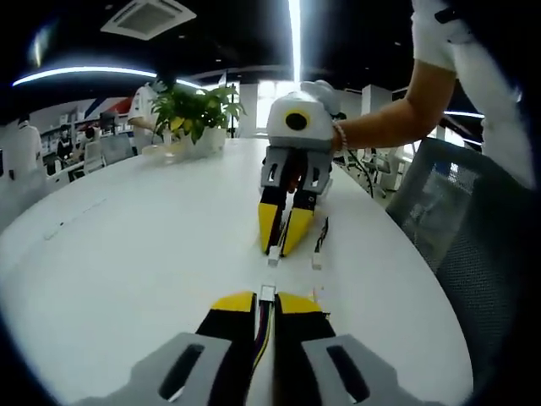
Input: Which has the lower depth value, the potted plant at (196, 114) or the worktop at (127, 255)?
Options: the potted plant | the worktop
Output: the worktop
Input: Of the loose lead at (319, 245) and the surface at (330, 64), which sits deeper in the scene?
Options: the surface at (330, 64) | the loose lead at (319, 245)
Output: the surface at (330, 64)
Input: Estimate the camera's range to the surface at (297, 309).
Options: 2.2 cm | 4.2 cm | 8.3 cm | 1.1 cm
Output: 8.3 cm
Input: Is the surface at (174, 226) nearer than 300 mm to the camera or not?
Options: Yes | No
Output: Yes
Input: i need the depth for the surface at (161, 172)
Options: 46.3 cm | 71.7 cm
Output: 46.3 cm
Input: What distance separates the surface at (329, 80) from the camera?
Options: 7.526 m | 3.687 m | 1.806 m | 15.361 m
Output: 3.687 m
